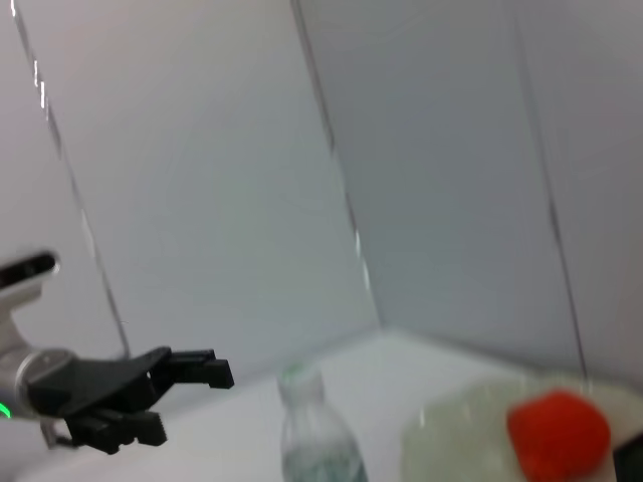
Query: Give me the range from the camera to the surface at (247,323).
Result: 965 millimeters
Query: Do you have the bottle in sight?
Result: Yes
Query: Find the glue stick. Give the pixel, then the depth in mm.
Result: I'd need a view that shows the glue stick, and this one doesn't.
